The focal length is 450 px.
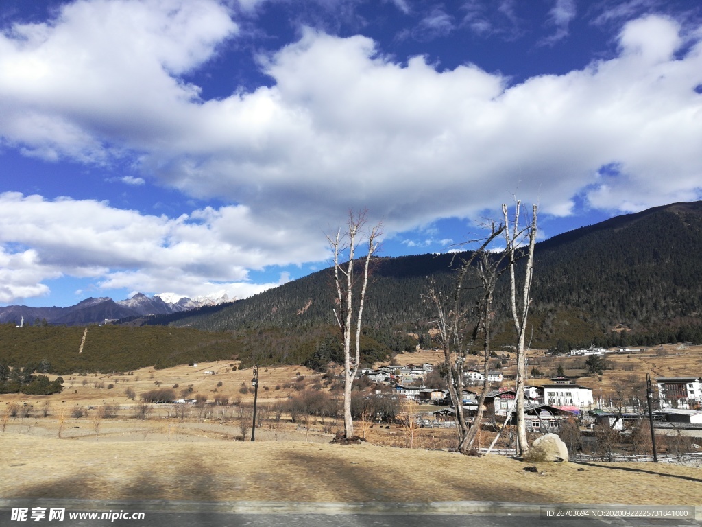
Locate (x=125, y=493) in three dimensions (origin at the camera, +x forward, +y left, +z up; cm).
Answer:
(921, 462, -472)

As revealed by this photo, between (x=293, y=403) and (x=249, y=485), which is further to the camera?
(x=293, y=403)

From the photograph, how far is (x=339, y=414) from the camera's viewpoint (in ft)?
234

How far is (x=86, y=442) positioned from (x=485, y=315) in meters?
17.4

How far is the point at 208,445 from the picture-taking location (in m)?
16.8

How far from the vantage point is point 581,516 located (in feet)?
28.5

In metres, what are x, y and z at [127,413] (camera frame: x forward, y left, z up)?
(64.62, 32.25, -21.58)

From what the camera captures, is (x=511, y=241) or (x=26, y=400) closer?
(x=511, y=241)

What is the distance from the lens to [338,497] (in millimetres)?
9305

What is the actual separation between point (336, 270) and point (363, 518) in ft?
51.2

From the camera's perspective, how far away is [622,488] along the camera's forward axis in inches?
444

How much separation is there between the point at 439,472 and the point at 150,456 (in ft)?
28.5

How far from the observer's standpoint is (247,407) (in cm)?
7475

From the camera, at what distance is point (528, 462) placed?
47.9ft

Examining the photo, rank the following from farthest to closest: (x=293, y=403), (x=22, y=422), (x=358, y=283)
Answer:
(x=293, y=403) > (x=22, y=422) > (x=358, y=283)

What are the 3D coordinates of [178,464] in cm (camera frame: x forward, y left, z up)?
(1245, 478, -558)

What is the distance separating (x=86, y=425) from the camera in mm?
52156

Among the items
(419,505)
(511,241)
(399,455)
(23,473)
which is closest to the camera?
(419,505)

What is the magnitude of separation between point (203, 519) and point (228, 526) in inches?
24.6

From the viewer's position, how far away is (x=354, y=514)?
8430 mm

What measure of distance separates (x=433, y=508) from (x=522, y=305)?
458 inches

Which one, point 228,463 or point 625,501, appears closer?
point 625,501

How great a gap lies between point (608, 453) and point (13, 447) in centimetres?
3743
